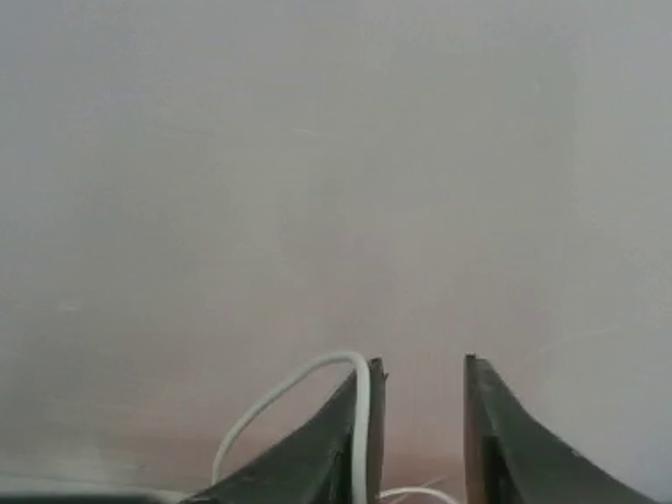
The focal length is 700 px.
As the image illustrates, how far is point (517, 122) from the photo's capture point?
17.1 centimetres

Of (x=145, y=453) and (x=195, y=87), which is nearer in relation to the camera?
(x=195, y=87)

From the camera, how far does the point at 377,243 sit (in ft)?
0.669

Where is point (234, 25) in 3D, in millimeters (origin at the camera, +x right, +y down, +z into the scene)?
(-22, -50, 161)

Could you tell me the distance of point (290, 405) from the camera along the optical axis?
265 millimetres

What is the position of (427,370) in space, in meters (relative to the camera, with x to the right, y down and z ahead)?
(0.033, 0.043, 0.246)

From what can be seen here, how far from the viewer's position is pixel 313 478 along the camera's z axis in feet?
0.286

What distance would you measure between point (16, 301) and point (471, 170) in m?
0.152

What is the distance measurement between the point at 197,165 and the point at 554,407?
160mm

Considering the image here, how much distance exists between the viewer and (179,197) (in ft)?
0.649

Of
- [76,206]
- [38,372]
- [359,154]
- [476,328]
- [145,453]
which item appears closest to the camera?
[359,154]

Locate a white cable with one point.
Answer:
(361, 448)

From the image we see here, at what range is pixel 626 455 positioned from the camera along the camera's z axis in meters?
0.279

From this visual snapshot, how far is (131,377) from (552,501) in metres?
0.214

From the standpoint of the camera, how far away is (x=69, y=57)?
0.171 metres

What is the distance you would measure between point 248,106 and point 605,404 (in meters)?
0.174

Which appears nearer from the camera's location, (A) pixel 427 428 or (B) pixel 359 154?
(B) pixel 359 154

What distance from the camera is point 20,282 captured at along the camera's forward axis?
8.98 inches
